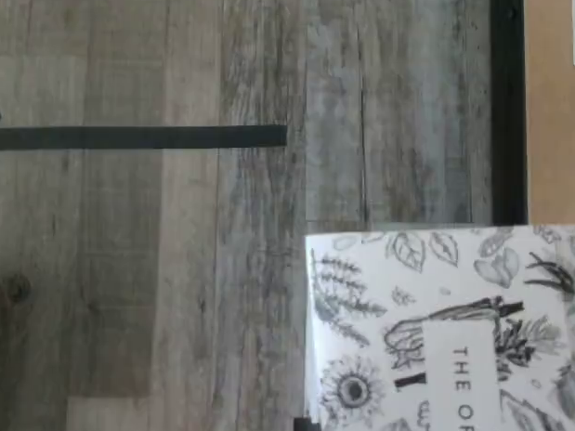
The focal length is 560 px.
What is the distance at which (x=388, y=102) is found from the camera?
1.538ft

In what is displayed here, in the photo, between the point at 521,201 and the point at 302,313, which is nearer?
the point at 521,201

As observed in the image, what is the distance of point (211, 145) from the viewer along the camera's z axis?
0.47 metres

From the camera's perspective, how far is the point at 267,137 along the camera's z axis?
0.47 metres

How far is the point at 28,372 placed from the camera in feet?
1.45

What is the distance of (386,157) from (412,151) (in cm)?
2.2

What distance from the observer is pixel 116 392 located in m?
0.44

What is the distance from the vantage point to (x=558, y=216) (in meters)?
0.38

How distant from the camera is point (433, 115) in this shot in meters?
0.47

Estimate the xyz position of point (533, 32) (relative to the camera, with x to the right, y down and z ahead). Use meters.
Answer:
(0.174, -0.129, 0.398)

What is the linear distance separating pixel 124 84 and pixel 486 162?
30.7cm

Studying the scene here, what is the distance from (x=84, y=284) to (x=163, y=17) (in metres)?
0.23

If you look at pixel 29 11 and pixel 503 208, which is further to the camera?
pixel 29 11

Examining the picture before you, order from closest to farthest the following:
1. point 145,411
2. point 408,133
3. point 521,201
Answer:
point 521,201 < point 145,411 < point 408,133

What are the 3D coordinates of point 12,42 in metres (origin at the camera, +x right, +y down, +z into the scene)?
(-0.233, -0.147, 0.484)

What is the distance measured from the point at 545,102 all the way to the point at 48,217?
388 millimetres

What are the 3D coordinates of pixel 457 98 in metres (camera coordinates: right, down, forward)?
(0.142, -0.097, 0.468)

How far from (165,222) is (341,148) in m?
0.16

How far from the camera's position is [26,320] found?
44.8cm

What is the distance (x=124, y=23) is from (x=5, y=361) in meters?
0.29

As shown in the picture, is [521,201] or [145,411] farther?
[145,411]

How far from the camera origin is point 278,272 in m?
0.45

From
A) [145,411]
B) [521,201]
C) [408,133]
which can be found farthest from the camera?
[408,133]
